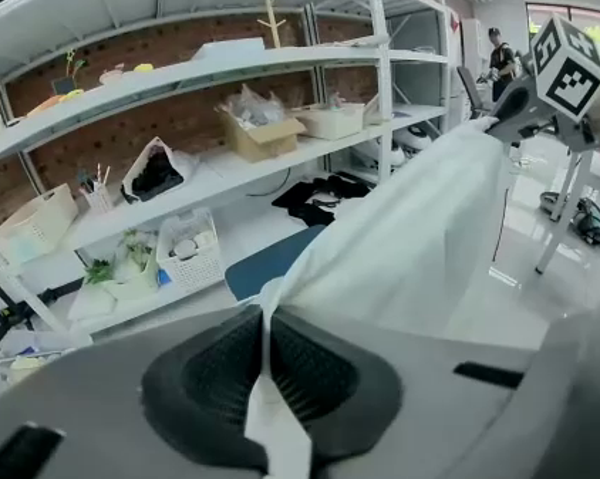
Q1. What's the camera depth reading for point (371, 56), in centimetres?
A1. 82.3 cm.

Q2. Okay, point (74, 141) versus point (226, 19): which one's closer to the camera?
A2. Point (74, 141).

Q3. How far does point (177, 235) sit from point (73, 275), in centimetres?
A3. 94.8 cm.

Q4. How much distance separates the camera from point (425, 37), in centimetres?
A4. 126.3 cm.

